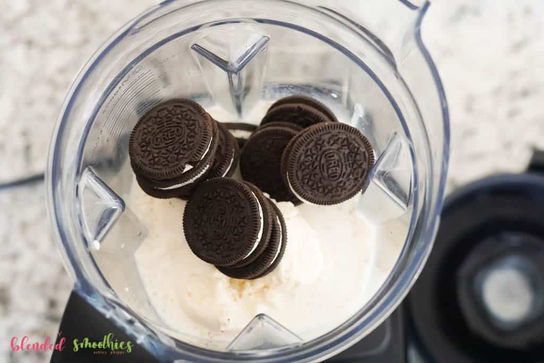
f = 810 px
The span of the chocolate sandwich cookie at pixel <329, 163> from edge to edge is 45 mm.
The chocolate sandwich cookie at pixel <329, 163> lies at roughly 401 mm from the camera.
